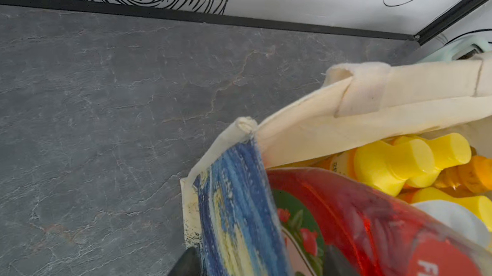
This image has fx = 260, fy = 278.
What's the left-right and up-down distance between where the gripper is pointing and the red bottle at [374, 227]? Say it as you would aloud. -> Four centimetres to the right / one centimetre up
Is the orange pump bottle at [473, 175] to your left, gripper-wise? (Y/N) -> N
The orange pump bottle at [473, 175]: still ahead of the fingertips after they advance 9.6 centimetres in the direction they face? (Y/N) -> Y
